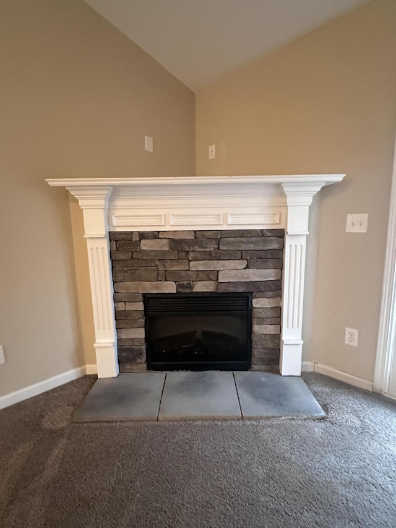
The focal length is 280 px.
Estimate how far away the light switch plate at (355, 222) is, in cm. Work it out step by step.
Edges: (345, 223), (368, 223)
Physical size: about 14.7 cm
Apparent size = 368 - 345 = 23 px
Depth = focal length * physical size / apparent size = 280 * 14.7 / 23 = 179.0 cm
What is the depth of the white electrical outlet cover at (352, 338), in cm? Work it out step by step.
Edges: (351, 328), (351, 346)
Physical size: about 12.4 cm
Apparent size = 346 - 328 = 18 px
Depth = focal length * physical size / apparent size = 280 * 12.4 / 18 = 192.9 cm
